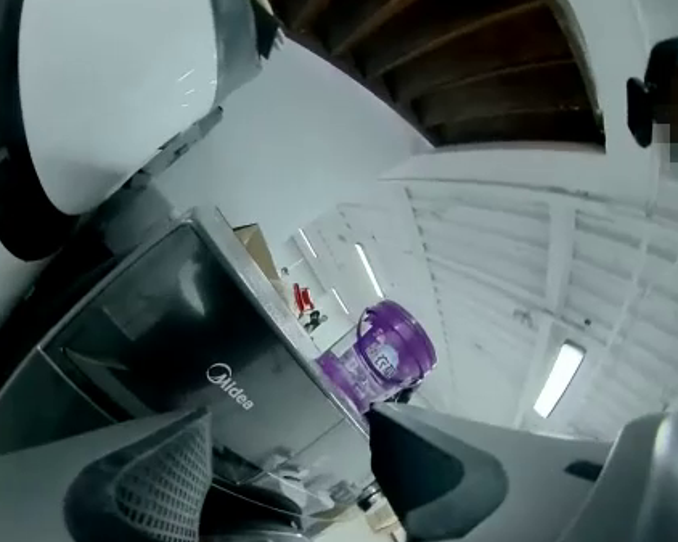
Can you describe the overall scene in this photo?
The view is tilted and shows a dark appliance with a purple container on top of it, with two gripper fingers reaching in from the bottom. Behind them is a bright room with white walls, a pale ceiling and long strip lights. A dark brown, ribbed structure is visible at the top.
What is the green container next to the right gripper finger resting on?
It's purple, not green, and rests on the dark appliance.
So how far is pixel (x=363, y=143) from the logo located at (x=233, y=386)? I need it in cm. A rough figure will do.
Looks like 184cm.
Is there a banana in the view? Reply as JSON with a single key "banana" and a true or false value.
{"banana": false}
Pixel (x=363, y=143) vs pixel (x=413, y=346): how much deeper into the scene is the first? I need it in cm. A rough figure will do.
It's 128cm farther away.
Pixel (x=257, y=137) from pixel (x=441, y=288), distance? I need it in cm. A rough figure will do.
Best guess: 293cm.
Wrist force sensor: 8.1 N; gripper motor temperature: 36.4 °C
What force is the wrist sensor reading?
8.1 N
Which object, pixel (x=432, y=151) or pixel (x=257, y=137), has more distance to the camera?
Pixel (x=432, y=151) is more distant.
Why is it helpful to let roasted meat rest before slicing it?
Resting helps the meat keep more of its juices when it is cut.
